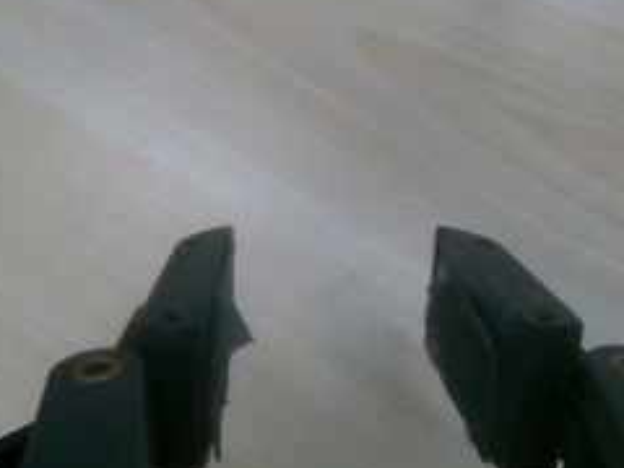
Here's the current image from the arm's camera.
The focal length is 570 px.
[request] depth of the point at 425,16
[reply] 170 mm
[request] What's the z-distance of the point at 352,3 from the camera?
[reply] 172 mm
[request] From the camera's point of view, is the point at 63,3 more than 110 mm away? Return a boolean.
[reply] true
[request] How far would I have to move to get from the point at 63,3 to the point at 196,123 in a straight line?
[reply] 64 mm
